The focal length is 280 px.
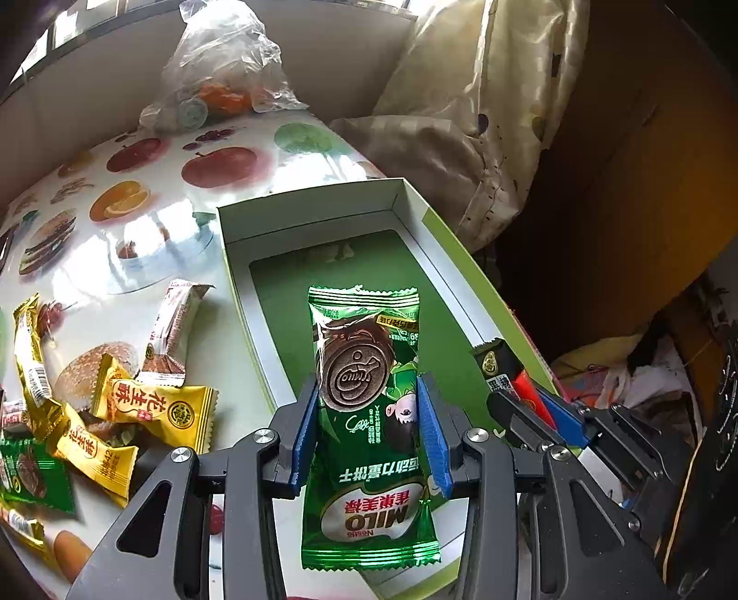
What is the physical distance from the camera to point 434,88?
45.7cm

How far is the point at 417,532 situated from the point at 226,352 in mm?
135

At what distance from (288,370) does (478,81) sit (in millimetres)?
537

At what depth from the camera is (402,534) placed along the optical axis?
84 mm

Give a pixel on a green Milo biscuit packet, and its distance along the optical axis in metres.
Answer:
[365,416], 0.102 metres

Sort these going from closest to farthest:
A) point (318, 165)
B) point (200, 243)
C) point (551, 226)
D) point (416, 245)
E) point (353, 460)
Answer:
point (353, 460) < point (200, 243) < point (416, 245) < point (318, 165) < point (551, 226)

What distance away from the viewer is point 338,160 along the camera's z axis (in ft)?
0.903

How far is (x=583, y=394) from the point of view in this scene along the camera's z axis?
23.09 inches

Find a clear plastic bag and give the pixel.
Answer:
[222,69]

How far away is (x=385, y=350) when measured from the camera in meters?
0.114

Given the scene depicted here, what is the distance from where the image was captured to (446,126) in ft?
1.448

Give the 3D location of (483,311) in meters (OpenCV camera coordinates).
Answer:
(0.080, 0.001, 0.183)

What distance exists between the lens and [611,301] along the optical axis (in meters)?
0.578

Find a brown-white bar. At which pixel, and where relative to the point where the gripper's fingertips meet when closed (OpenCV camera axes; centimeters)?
(171, 333), offset (-10.6, -2.2, -0.4)

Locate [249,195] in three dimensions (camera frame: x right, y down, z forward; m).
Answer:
(-0.103, -0.101, 0.220)

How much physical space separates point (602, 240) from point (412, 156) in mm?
556

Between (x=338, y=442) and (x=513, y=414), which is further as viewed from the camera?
(x=513, y=414)

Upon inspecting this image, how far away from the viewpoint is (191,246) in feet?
0.588

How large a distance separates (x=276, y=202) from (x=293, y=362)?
4.17 inches

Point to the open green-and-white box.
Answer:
(240,296)

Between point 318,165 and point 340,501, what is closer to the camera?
point 340,501
